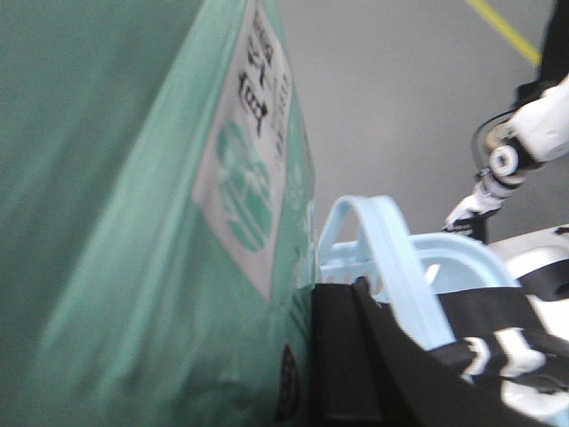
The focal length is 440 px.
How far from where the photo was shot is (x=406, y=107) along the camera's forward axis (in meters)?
1.698

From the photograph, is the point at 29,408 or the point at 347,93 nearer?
the point at 29,408

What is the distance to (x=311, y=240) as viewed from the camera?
136 millimetres

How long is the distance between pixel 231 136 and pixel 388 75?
5.956 feet

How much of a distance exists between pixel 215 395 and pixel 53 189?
0.277 feet

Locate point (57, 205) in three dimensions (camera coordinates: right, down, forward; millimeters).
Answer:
(-63, 1, 122)

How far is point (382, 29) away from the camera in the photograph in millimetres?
1918

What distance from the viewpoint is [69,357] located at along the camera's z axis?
0.060m

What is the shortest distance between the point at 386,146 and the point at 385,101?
0.779 feet

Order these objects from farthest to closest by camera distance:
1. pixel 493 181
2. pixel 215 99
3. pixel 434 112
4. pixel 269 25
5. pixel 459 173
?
pixel 434 112, pixel 459 173, pixel 493 181, pixel 269 25, pixel 215 99

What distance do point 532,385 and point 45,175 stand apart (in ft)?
1.045

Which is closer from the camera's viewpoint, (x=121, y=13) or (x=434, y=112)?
(x=121, y=13)

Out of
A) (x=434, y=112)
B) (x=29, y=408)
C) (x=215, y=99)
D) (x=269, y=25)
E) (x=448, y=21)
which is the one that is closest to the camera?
(x=29, y=408)

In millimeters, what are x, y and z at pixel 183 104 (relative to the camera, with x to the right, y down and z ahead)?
(-19, -18, 84)

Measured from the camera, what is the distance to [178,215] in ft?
0.234

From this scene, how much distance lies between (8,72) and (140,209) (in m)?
0.085

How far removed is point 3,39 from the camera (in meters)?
0.097

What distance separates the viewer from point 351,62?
180.2 cm

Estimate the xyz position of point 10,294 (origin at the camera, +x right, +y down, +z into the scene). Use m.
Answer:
(-0.072, 0.025, 0.116)

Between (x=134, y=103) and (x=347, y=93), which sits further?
(x=347, y=93)

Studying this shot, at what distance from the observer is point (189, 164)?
77 millimetres

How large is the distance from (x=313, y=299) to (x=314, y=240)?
0.038m

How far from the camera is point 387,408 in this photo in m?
0.073
